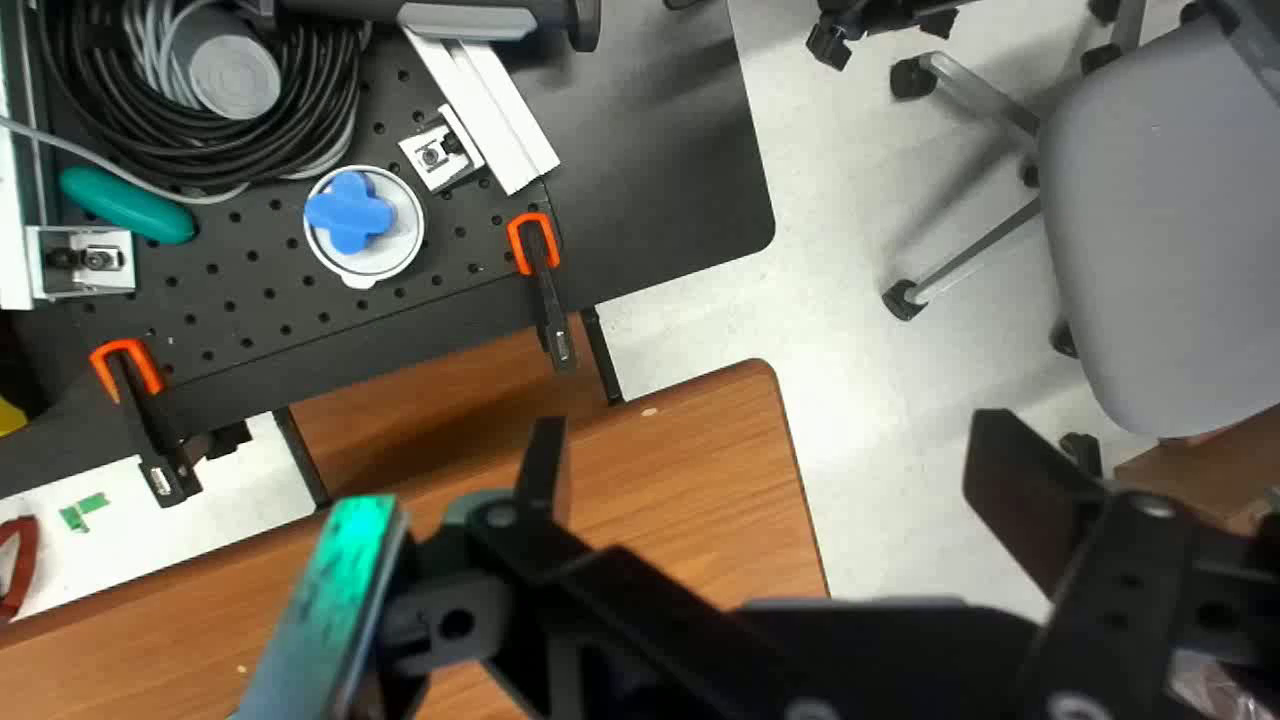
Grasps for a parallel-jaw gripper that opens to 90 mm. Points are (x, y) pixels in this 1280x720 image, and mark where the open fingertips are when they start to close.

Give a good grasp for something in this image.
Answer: [[521, 298], [568, 285]]

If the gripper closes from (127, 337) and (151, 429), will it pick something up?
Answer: No

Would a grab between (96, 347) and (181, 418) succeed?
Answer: No

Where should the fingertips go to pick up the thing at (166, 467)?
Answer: [[93, 418], [222, 432]]

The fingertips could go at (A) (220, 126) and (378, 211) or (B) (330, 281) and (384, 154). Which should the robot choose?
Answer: B

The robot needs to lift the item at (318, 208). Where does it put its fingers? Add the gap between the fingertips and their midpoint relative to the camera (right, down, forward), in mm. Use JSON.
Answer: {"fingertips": [[299, 256], [424, 191]], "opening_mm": 79, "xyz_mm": [-160, -80, 420]}

